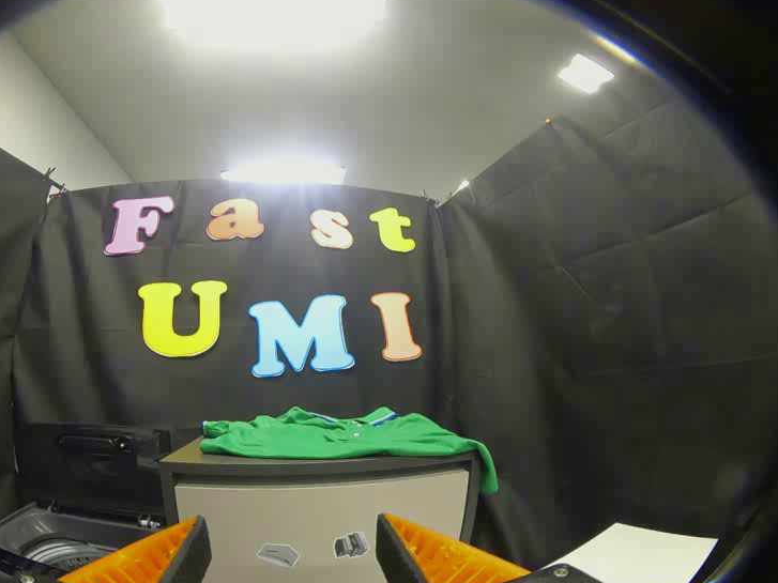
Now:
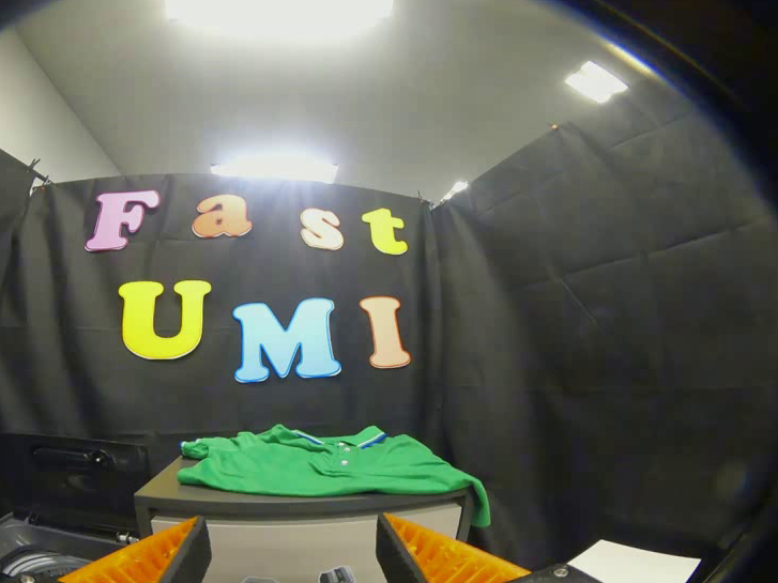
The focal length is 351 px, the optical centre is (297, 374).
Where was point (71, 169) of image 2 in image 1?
[86, 177]
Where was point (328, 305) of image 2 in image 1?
[340, 301]
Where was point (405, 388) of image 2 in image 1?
[417, 380]
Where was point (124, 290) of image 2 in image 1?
[143, 291]
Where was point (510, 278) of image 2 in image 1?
[515, 270]
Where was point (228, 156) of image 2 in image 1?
[237, 162]
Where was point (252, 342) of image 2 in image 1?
[267, 339]
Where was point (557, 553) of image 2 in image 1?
[572, 537]
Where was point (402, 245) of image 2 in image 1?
[410, 242]
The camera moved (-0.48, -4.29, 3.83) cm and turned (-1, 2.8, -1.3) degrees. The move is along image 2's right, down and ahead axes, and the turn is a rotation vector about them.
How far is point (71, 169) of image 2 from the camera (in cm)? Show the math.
Match in image 1: (86, 177)
Lens distortion: too large to triangulate
Depth ≈ 140.2 cm
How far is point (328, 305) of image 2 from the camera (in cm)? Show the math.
Match in image 1: (340, 301)
Lens distortion: too large to triangulate
Depth ≈ 120.7 cm
